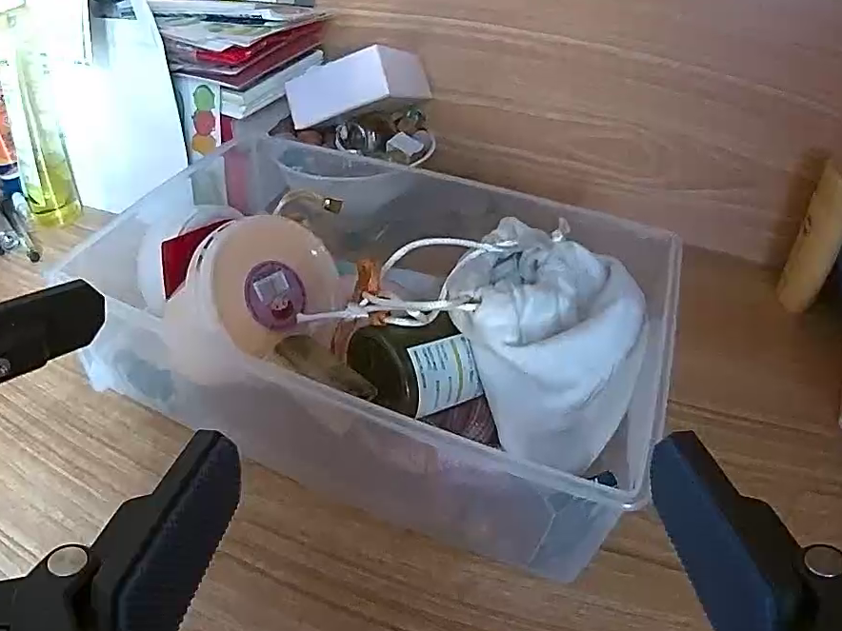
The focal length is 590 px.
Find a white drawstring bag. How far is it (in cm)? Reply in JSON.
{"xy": [554, 329], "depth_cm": 21.0}
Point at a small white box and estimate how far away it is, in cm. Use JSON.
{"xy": [369, 76], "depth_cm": 33.6}
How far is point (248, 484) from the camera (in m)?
0.235
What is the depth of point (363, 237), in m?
0.349
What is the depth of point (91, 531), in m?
0.204
